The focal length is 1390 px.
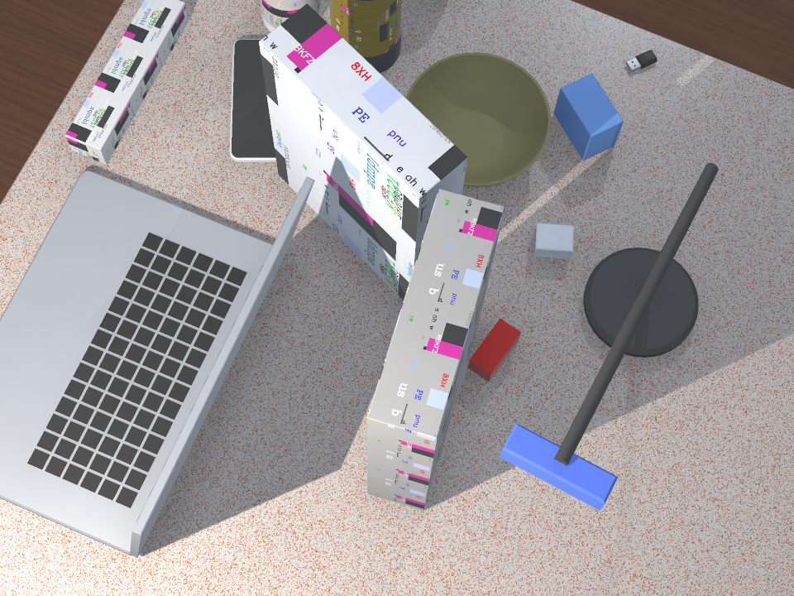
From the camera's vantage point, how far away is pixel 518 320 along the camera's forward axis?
4.660ft

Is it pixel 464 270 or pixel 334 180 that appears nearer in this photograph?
pixel 464 270

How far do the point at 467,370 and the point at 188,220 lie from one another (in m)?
0.327

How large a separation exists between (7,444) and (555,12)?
2.439 ft

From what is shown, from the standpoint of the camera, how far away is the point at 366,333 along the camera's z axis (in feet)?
4.636

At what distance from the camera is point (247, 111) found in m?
1.486

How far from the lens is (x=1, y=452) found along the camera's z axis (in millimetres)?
1352

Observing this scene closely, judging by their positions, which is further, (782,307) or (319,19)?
(782,307)

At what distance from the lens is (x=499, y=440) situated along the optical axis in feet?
4.519

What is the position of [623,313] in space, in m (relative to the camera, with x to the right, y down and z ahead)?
(0.228, 0.015, 1.406)

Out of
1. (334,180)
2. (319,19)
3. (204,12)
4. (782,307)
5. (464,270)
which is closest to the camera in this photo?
(464,270)

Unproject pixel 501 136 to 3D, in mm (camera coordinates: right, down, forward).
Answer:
(112, -171, 1486)

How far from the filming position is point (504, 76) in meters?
1.480

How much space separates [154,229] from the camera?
1.434 m

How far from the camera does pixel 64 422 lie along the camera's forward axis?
53.64 inches

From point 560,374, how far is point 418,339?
32.9cm

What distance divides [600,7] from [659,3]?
98 mm
